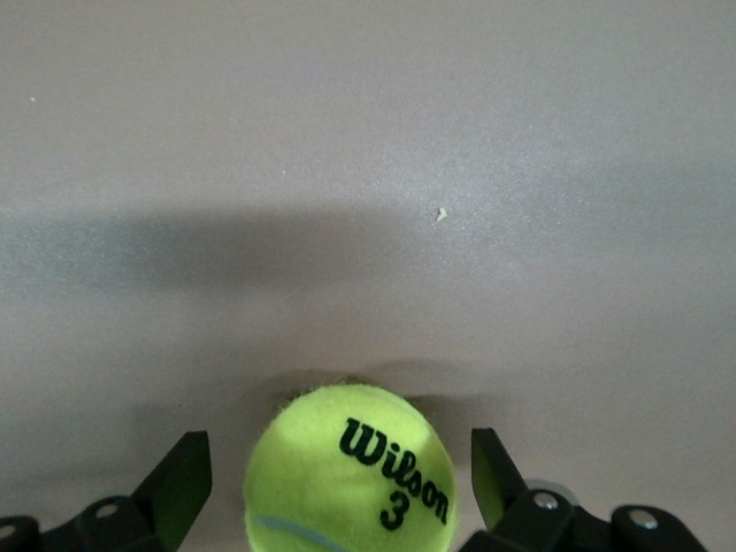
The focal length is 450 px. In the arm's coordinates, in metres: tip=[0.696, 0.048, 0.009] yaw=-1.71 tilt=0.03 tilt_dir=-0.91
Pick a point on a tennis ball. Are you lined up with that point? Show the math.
Tennis ball: pixel (351, 474)
Where the gripper would land: (341, 439)
Gap right in the image: about 0.005 m
Gap up in the image: about 0.011 m, after correcting for the viewing angle (in raw pixels, the point is below the landing spot)
Image right, in the arm's axes = (cos(yaw), sin(yaw)) = (cos(-1.71), sin(-1.71)) = (-0.139, -0.990)
Image up, in the arm's axes = (-sin(yaw), cos(yaw)) = (0.990, -0.139)
Move = gap right * image right + gap up * image up = 0.005 * (-0.139, -0.990) + 0.011 * (0.990, -0.139) = (0.010, -0.006) m
New position = tip + move = (0.696, 0.048) + (0.010, -0.006) = (0.706, 0.042) m
Distance to move = sqrt(0.010^2 + (-0.006)^2) = 0.012 m
Lined up (within 0.02 m)? 0.012 < 0.02, so yes
